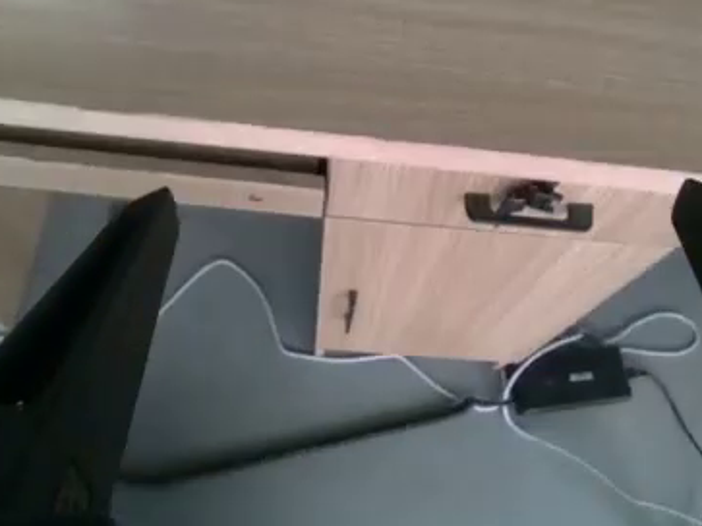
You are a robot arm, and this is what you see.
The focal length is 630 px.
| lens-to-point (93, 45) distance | 395 mm. |
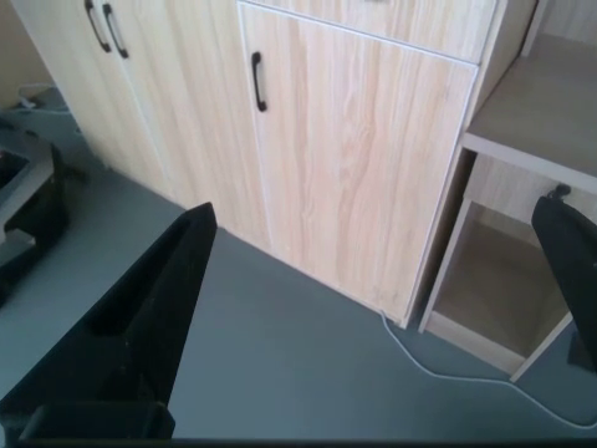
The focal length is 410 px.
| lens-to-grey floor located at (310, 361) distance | 1026 mm. |
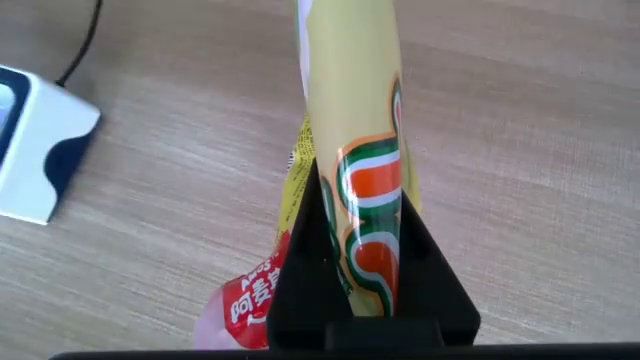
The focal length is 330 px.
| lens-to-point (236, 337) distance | 109 mm. |
